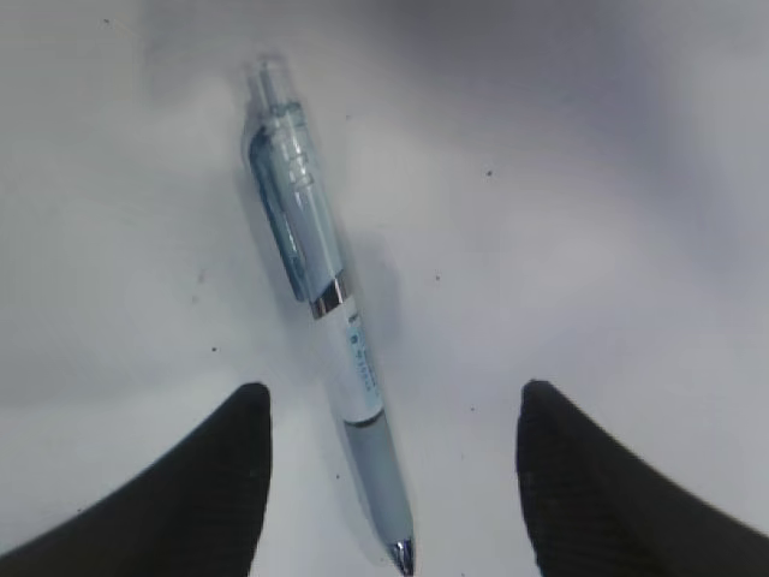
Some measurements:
Would the pen at pixel (325, 299) remain out ahead of the end effector after it moves 0.047 metres forward? (Y/N)
Answer:
N
Where is the pen at pixel (325, 299) left-right relative to the gripper fingers, and how far? Reply in plain English.
Answer:
0.018 metres left to line up with the pen at pixel (325, 299).
In the image, to point at the pen at pixel (325, 299), up or down for the end effector? Answer in a sentence.
Answer:
Shift up.
